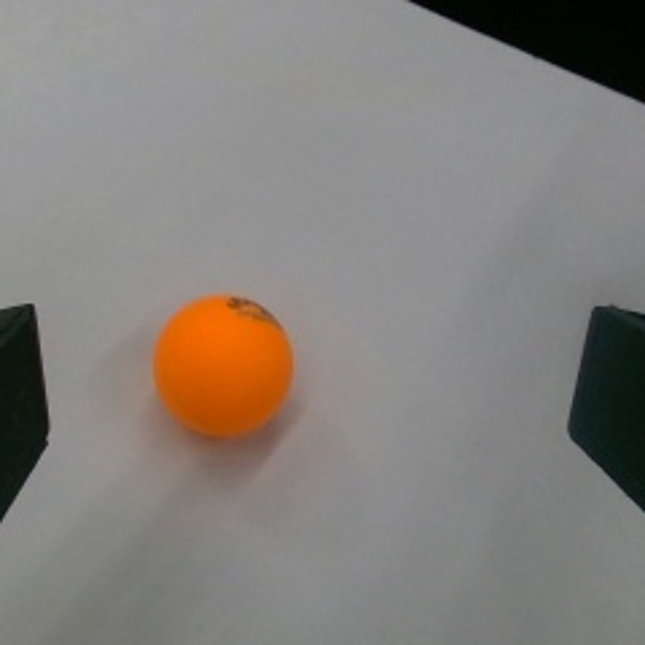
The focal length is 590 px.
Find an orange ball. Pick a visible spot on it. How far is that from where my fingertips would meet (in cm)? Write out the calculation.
Where the fingertips would meet: at (297, 361), depth: about 11.4 cm
Orange ball: at (224, 366), depth: about 15.5 cm
Forward = object depth - fingertip depth = 15.5 - 11.4 = 4.1 cm
Right of the fingertips: about -1.6 cm
Down from the fingertips: about 0.4 cm
Total distance = sqrt(forward^2 + right^2 + down^2) = sqrt(4.1^2 + (-1.6)^2 + 0.4^2) = 4.4 cm
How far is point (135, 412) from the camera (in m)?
0.179
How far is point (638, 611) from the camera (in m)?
0.165
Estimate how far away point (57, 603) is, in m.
0.145
